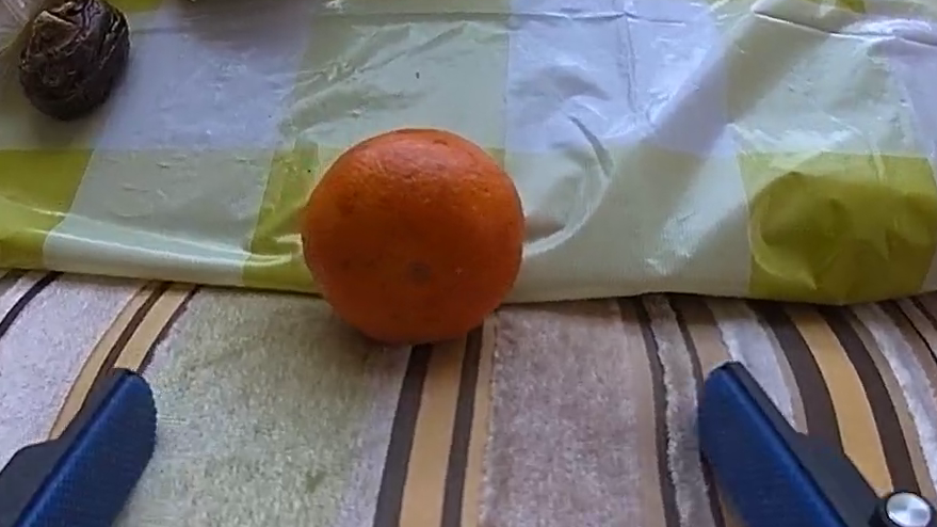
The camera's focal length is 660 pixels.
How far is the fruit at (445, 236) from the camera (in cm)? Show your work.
Actual span ≈ 4.0 cm
Edge pixels: (302, 236), (523, 236)
Span in the image = 523 - 302 = 221 px
Depth = focal length · actual span / span in the image = 660 · 4.0 / 221 = 11.9 cm
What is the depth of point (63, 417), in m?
0.110
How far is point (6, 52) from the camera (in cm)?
17.6
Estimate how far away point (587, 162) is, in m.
0.145
